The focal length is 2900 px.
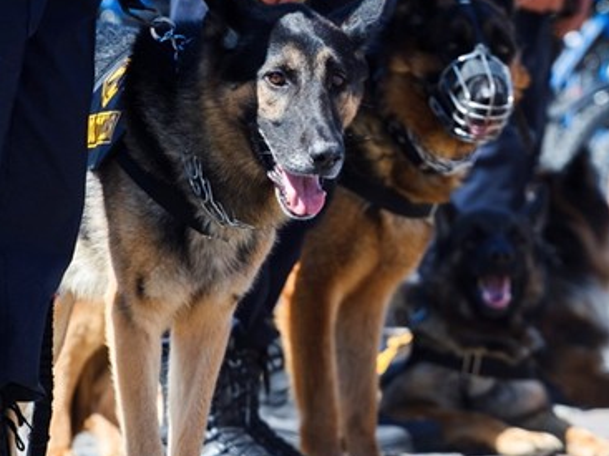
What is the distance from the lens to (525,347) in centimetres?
943

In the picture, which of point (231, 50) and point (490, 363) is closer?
point (231, 50)

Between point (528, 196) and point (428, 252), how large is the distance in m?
0.89

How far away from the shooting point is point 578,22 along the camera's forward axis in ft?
32.4

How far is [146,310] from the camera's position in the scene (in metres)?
6.05

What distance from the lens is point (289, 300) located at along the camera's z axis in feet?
25.5

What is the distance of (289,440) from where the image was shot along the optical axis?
27.3ft

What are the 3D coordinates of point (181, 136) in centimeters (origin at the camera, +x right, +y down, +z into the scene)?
(-26, -20, 625)

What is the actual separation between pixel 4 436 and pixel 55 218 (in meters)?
0.41

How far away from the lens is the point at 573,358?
10364 mm

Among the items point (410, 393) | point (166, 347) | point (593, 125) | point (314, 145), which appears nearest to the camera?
point (314, 145)

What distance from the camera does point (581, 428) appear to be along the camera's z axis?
8.94m

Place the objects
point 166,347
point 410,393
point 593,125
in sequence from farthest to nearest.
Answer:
point 593,125, point 410,393, point 166,347

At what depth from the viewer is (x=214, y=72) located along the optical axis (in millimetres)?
6176

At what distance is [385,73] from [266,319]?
98 cm

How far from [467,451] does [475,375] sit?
27.7 inches

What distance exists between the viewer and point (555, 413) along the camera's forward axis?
30.0ft

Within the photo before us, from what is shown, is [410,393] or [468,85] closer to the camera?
[468,85]

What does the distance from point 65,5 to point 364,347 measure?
2.84 metres

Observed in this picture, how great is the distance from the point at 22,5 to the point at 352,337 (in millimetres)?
3120

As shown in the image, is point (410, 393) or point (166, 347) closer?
point (166, 347)

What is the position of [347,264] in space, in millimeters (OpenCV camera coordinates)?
(116, 98, 7803)

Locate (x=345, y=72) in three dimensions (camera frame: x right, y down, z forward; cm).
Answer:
(9, -33, 615)
